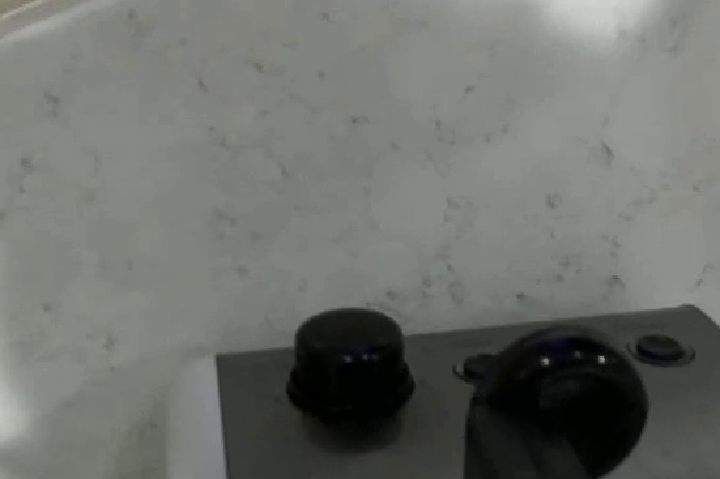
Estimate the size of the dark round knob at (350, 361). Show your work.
True span ≈ 2.6 cm
Edge pixels: (350, 309), (350, 422)
Apparent span = 422 - 309 = 113 px
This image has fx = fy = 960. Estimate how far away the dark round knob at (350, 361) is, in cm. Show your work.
Distance from the camera = focal length · true span / apparent span = 960 · 2.6 / 113 = 22.1 cm
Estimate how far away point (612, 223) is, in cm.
27.1
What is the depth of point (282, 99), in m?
0.237
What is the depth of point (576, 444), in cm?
17.6
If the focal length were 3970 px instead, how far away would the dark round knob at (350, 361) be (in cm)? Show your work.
Distance from the camera = focal length · true span / apparent span = 3970 · 2.6 / 113 = 91.3 cm
